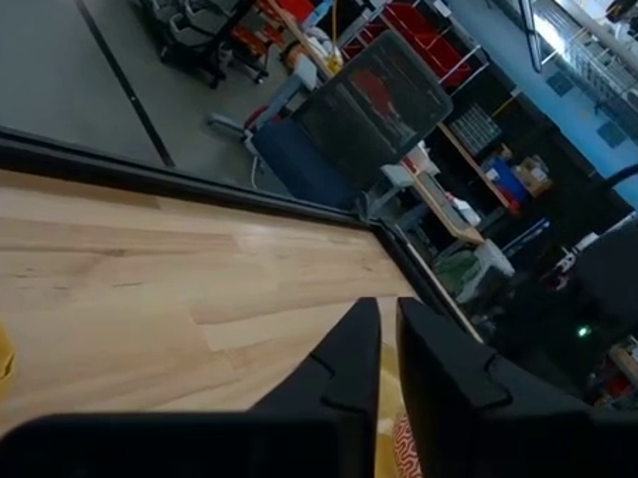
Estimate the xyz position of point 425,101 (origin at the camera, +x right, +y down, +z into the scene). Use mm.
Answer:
(404, -523, 1719)

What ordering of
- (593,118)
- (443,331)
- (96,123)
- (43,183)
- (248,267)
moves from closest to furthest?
1. (443,331)
2. (43,183)
3. (248,267)
4. (96,123)
5. (593,118)

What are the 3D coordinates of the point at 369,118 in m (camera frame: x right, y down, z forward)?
(0.199, -0.466, 1.762)

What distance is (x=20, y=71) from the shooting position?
1.627 m

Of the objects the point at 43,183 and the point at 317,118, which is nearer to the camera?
the point at 43,183

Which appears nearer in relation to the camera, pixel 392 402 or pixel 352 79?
pixel 392 402

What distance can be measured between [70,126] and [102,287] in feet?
5.138

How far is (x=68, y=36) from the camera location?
6.583 feet

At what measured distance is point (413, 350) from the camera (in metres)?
0.087

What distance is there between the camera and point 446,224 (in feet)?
6.346

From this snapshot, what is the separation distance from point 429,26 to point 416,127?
93.22 inches

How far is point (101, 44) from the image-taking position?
216.0 centimetres

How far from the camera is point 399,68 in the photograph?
175.8 cm

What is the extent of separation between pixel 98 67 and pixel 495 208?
9.127 ft

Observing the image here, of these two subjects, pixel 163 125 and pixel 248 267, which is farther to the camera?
pixel 163 125

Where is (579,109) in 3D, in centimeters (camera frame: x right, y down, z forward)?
(216.3, -107.7, 365.9)

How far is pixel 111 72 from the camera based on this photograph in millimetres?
2067

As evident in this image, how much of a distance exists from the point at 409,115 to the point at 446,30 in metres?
2.370

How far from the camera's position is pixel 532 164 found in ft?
11.379

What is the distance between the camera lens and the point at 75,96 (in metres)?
1.760

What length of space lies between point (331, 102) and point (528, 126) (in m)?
2.478

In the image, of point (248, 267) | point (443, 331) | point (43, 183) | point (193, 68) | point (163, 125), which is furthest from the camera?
point (193, 68)

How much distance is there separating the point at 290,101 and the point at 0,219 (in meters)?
2.088
